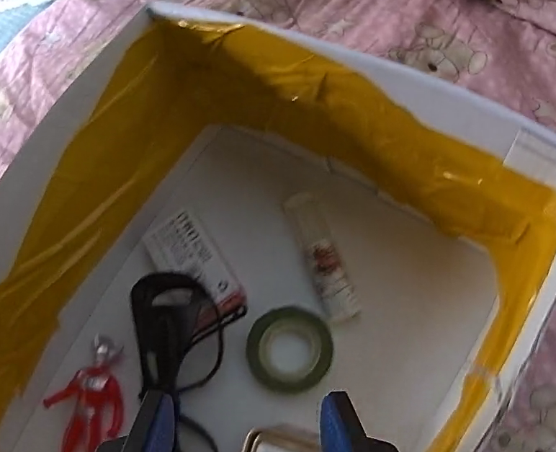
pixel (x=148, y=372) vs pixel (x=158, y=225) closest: pixel (x=148, y=372)
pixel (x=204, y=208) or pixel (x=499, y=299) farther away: pixel (x=204, y=208)
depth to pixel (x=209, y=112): 290mm
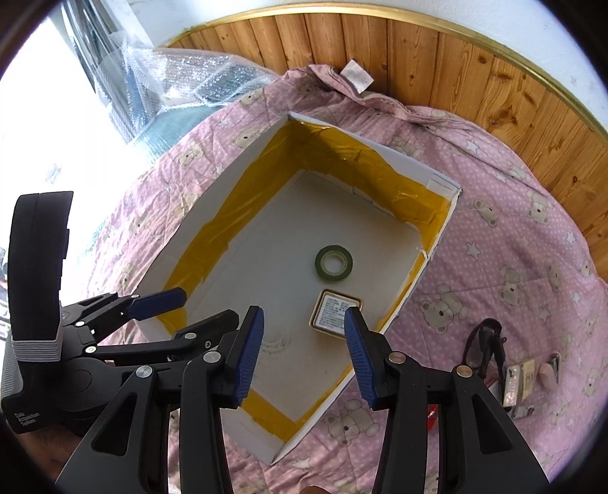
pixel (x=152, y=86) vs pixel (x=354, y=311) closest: pixel (x=354, y=311)
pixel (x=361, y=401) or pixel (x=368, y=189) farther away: pixel (x=368, y=189)
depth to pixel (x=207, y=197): 240mm
